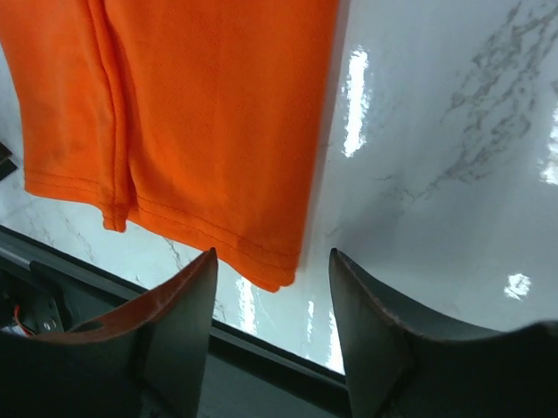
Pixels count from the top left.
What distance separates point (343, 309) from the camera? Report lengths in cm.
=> Estimated at 12.3cm.
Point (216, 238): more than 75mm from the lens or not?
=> yes
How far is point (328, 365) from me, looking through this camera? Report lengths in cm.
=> 17.6cm.
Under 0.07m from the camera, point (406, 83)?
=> no
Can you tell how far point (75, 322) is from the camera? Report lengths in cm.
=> Close to 31.1cm.
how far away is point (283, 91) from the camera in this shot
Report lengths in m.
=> It's about 0.129m away.
